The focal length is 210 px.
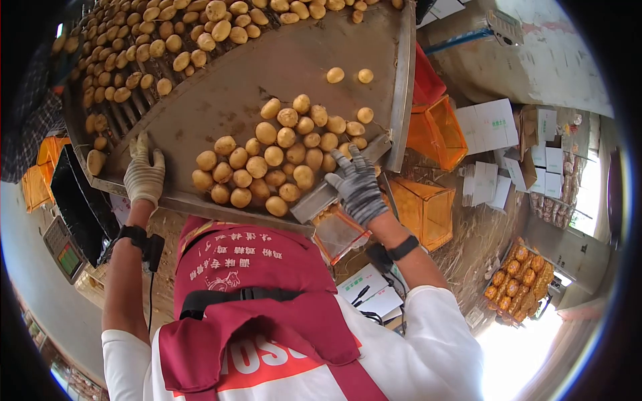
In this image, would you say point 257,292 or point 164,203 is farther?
point 164,203

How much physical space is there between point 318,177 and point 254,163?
16.5cm

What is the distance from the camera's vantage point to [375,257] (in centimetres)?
40.0

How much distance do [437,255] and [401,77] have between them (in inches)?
69.91

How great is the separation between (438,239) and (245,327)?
1006 mm

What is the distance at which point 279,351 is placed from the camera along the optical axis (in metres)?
0.15

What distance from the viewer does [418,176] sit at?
1.36m

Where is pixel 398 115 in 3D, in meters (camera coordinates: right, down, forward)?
(0.219, -0.211, 0.454)

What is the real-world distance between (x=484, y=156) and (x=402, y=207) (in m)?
1.06

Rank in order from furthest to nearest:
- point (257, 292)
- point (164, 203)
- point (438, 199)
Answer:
1. point (438, 199)
2. point (164, 203)
3. point (257, 292)

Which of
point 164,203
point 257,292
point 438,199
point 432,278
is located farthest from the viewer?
point 438,199

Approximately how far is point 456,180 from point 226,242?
1.86 metres

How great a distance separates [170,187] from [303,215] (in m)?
0.31

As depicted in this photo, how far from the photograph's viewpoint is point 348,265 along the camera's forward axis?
1448 mm

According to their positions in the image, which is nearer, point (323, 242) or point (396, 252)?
point (396, 252)

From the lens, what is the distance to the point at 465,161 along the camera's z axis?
1.44m

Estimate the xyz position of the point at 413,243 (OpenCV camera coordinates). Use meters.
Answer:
(0.196, 0.088, 0.355)

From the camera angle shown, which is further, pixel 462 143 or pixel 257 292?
pixel 462 143

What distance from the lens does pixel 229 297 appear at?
219 millimetres

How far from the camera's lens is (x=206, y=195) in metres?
0.41

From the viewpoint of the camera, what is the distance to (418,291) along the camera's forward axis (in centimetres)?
29.1

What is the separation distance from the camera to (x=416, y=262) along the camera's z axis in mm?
335

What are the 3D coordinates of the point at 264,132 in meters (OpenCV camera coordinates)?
(-0.093, -0.131, 0.383)
